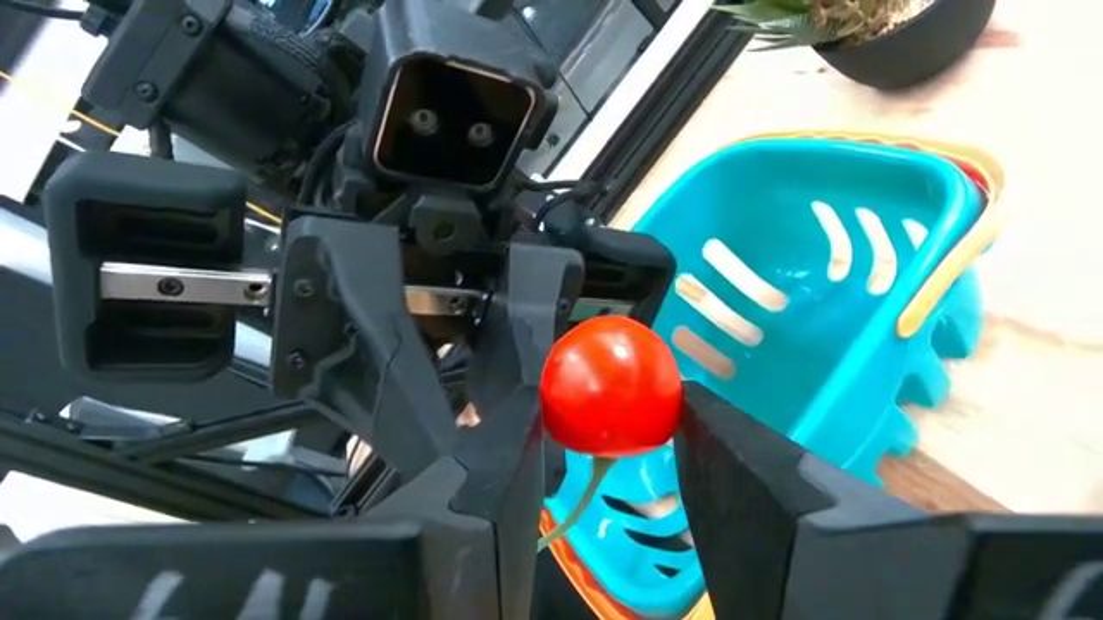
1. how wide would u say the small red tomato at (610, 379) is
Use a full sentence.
Width-wise, the small red tomato at (610, 379) comes in at 2.5 centimetres.
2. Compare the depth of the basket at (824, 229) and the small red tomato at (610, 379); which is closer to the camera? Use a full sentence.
Between the basket at (824, 229) and the small red tomato at (610, 379), the one more in the foreground is the small red tomato.
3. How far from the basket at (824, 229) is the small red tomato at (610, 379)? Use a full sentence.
As the crow flies, the small red tomato at (610, 379) to the basket at (824, 229) is 26.8 centimetres.
